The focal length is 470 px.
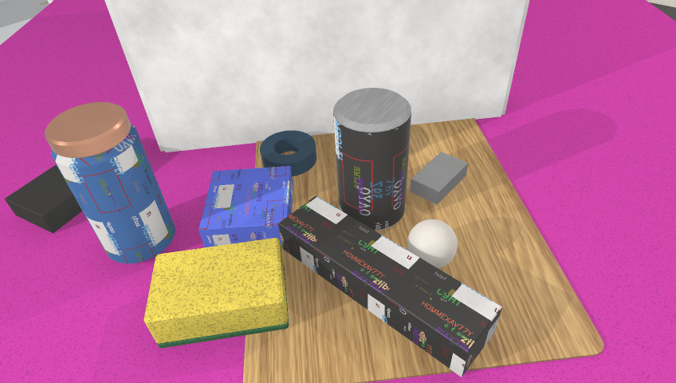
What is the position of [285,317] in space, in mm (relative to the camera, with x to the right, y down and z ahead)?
(-41, 98, 369)

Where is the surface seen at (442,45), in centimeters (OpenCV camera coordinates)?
(11.5, -16.2, 52.1)

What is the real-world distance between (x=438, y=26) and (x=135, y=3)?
0.309 m

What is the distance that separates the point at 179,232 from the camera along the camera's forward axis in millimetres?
468

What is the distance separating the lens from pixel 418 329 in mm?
348

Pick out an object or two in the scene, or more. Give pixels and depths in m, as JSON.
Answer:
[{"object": "block", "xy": [438, 177], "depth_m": 0.480}, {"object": "sponge", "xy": [217, 293], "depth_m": 0.360}, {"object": "box", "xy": [392, 283], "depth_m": 0.363}, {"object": "jar", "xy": [112, 180], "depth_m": 0.373}]

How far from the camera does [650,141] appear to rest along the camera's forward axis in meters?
0.541

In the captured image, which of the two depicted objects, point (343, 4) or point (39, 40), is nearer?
point (343, 4)

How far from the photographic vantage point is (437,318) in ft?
1.108

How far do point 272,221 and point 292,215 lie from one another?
0.86 inches

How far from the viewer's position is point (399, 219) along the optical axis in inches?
17.97

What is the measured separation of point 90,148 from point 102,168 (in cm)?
1.9

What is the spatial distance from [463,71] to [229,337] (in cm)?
38.5

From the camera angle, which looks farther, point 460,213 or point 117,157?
point 460,213

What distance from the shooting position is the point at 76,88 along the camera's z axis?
0.706 m

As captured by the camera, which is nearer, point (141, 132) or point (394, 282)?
point (394, 282)

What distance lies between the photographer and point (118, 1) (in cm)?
45.3

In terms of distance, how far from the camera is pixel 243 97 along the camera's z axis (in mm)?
535
